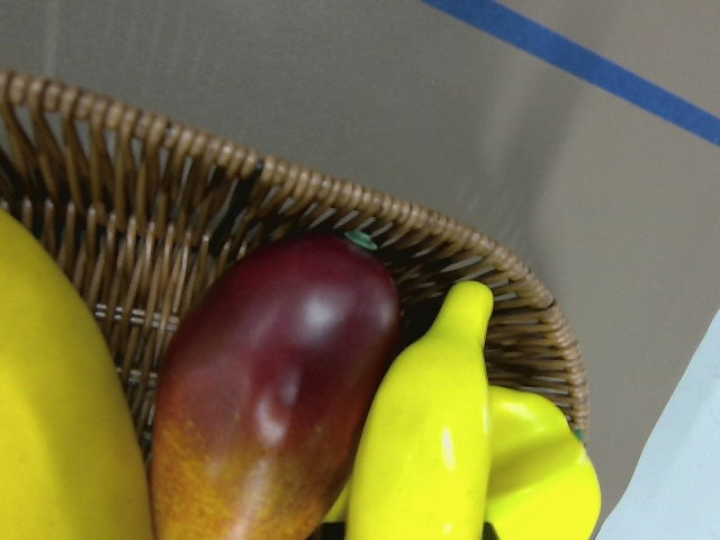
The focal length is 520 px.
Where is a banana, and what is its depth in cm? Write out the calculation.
Location: (421, 471)
Edge pixels: (371, 407), (488, 416)
Size in the image = sqrt((488 - 371)^2 + (416 - 407)^2) = 117 px
Physical size ≈ 3.1 cm
Depth = focal length * physical size / size in the image = 520 * 3.1 / 117 = 13.8 cm
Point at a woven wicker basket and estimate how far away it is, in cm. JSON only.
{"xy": [143, 203], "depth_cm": 16.7}
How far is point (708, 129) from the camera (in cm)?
23.2
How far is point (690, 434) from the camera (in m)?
0.303
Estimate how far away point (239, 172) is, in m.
0.144
